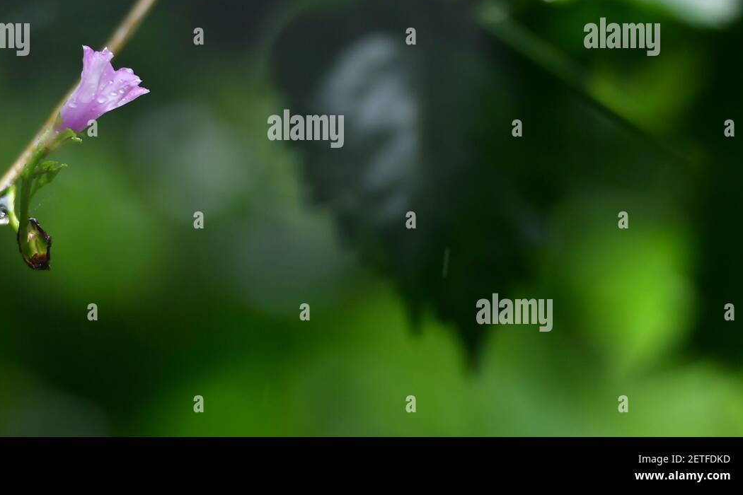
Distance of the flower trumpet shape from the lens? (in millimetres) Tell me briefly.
250 mm from the camera.
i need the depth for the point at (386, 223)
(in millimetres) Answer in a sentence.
The point at (386, 223) sits about 317 mm away.
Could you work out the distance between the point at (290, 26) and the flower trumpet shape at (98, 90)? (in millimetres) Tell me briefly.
Straight line: 103 mm.
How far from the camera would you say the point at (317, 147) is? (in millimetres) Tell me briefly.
Close to 328 mm.
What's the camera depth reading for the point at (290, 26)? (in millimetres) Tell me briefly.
345 mm.
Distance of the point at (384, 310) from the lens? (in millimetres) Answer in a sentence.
It's about 370 mm away.
